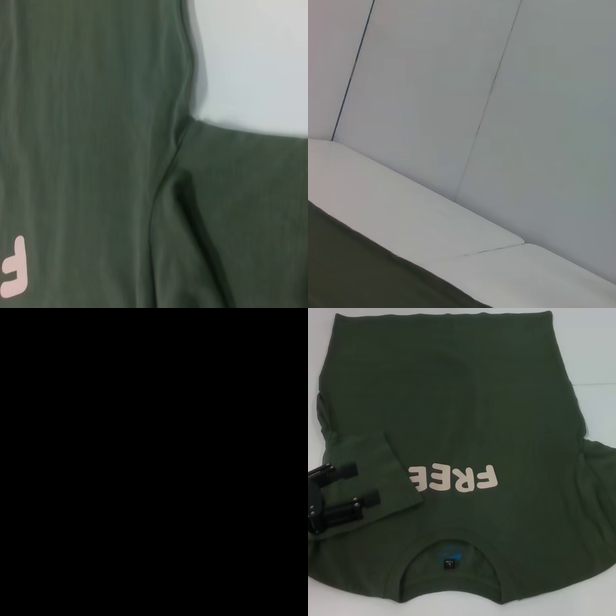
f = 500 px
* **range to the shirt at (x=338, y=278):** 57 centimetres.
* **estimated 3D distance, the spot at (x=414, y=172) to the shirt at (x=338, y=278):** 57 centimetres.
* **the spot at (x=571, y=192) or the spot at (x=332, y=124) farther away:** The spot at (x=332, y=124).
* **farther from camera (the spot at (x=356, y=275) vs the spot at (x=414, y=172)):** The spot at (x=414, y=172).
